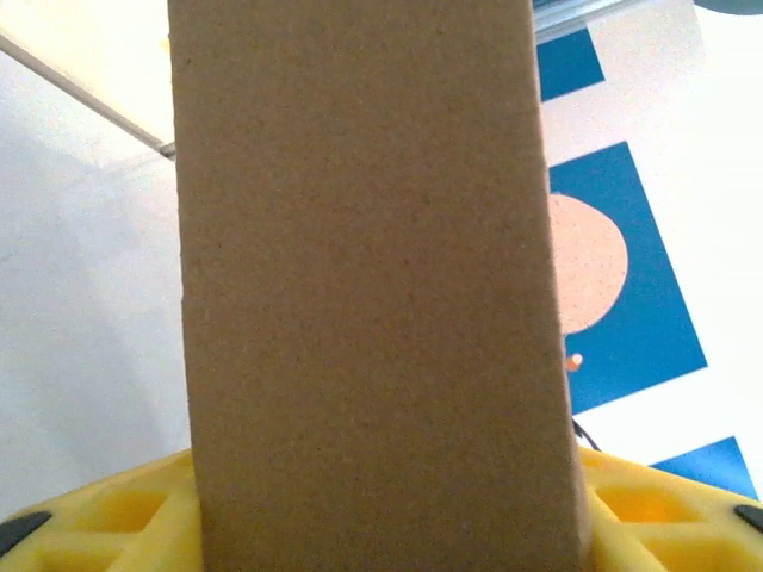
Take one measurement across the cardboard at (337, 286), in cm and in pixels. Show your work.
Physical size ~ 5.1 cm
Opposite edges: (185, 294), (553, 276)
Size in pixels = sqrt((553 - 185)**2 + (294 - 276)**2) = 368 px
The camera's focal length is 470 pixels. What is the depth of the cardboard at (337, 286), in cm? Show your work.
Distance = focal length * physical size / size in pixels = 470 * 5.1 / 368 = 6.5 cm
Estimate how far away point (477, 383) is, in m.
0.06
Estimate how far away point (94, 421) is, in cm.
38.7
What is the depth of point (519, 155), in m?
0.06
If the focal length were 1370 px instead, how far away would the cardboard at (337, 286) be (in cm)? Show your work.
Distance = focal length * physical size / size in pixels = 1370 * 5.1 / 368 = 19.0 cm
